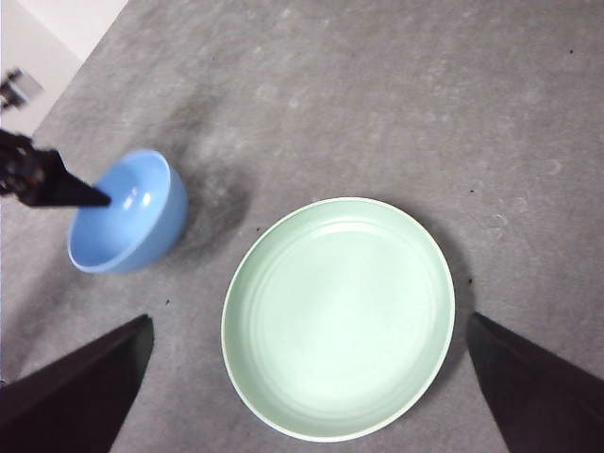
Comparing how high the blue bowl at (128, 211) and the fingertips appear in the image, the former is higher.
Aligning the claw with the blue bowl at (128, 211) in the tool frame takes 20.6 cm to the left and 9.0 cm down.
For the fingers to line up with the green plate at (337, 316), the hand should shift 2.3 cm to the right.
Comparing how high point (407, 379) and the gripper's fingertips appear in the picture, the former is lower.
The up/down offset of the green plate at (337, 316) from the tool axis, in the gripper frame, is 12.9 cm down.
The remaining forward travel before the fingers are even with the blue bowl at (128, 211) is 35.6 cm.
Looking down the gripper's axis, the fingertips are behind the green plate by 20.1 cm.
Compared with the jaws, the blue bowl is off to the left.
